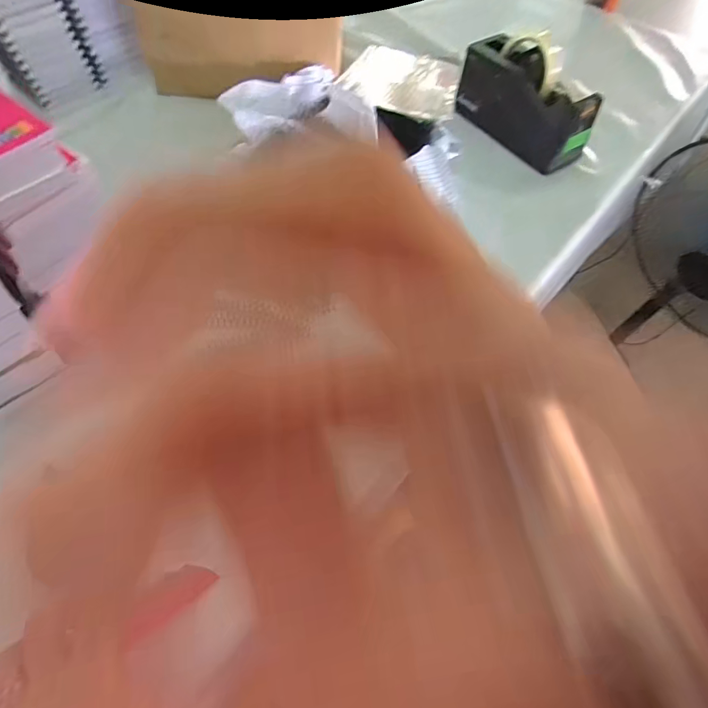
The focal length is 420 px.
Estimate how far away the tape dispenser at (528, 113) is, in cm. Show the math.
Endpoints: (466, 50), (588, 141)
Actual size ≈ 21.4 cm
Apparent size = √((588 − 466)² + (141 − 50)²) = 152 px
Distance = focal length × actual size / apparent size = 420 × 21.4 / 152 = 59.1 cm
